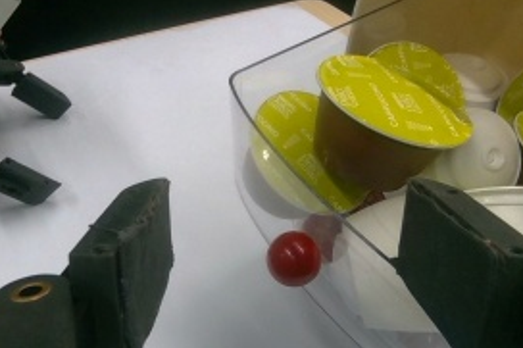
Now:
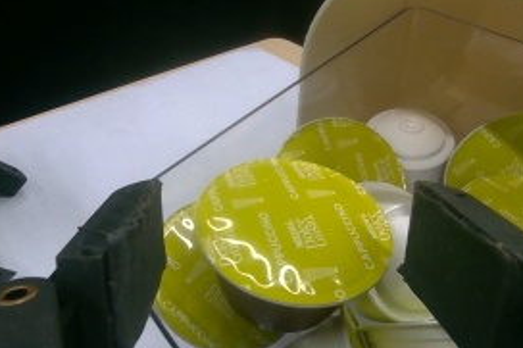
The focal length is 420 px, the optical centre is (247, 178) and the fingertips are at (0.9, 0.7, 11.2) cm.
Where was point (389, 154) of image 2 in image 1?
[454, 82]
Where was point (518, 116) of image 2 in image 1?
out of view
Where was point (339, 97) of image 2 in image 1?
[407, 35]
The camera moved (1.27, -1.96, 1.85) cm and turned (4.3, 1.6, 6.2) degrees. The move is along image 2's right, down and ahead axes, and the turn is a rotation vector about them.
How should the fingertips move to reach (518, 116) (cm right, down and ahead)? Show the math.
Same point in image 1: out of view, so can't triangulate
Depth ≈ 14.6 cm
Right of the camera = (x − centre x) × depth ÷ focal length = (518 − 247) × 14.6 ÷ 420 = 9.4 cm
Down from the camera = (y − centre y) × depth ÷ focal length = (116 − 178) × 14.6 ÷ 420 = -2.2 cm
Offset = (right, down, depth) − fingertips = (9.4, -2.2, 14.6) − (0.9, 0.7, 11.2) = (8.5, -2.9, 3.4) cm
Between the fingers? no
